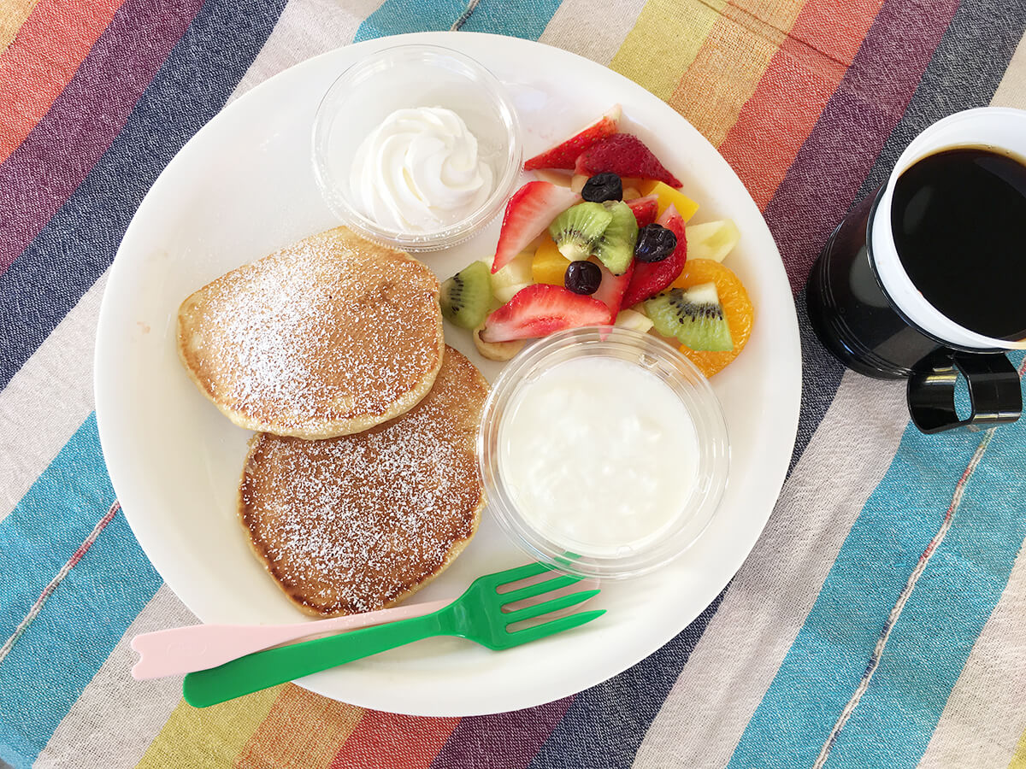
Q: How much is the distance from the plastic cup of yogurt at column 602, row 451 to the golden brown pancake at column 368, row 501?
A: About 8.7 centimetres
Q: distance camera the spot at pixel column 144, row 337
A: About 36.4 centimetres
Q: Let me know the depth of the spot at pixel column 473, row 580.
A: About 37.0 centimetres
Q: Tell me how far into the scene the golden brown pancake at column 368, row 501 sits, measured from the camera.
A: About 36.0 centimetres
